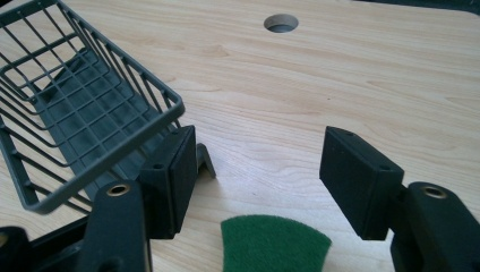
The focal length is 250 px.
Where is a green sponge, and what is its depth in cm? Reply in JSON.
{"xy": [271, 244], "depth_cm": 16.1}
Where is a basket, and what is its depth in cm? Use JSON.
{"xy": [91, 111], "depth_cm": 24.9}
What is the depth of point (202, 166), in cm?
23.1
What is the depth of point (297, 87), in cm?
27.9
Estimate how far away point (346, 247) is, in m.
0.18
